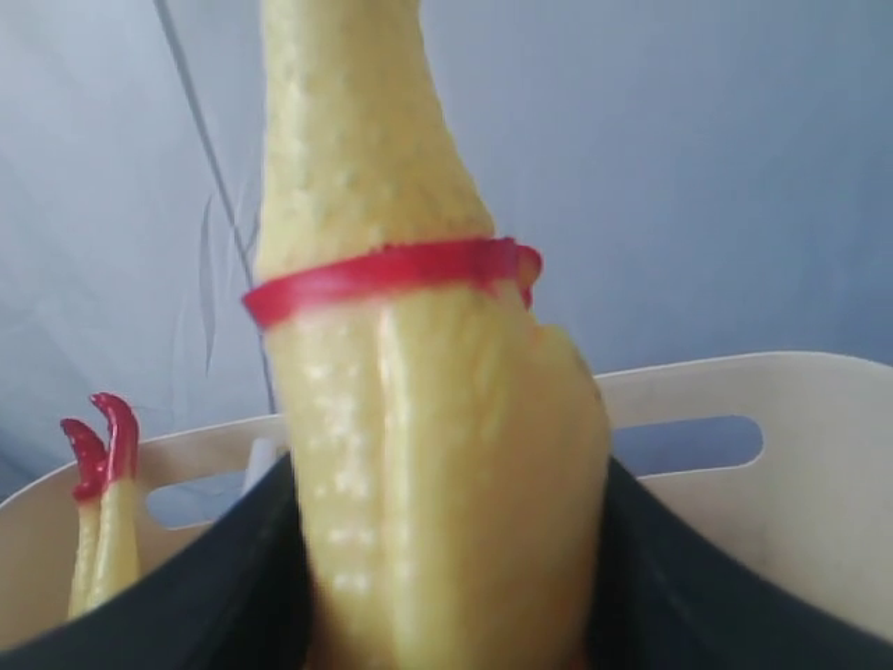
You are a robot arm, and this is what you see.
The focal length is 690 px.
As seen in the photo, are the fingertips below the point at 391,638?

No.

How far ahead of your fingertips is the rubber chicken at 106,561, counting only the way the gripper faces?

12.8 cm in the pointing direction.

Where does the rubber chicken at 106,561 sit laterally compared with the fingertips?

My estimate is 13.5 cm left.

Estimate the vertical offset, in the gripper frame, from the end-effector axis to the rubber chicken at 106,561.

Move the gripper 12.5 cm down.

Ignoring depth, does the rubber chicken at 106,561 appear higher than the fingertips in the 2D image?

No.

